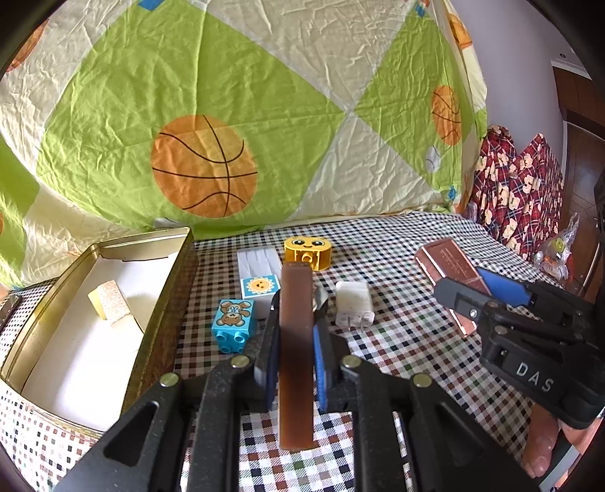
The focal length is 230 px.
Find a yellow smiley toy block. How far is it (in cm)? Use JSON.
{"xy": [312, 250], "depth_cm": 28.7}
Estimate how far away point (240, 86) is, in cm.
24.9
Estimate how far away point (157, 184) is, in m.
0.269
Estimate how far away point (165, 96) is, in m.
0.215
